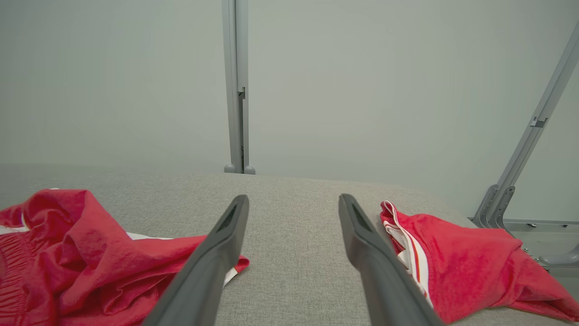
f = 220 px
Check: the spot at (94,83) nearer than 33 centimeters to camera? no
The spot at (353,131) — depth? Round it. 73 centimeters
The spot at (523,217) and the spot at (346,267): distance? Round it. 112 centimeters
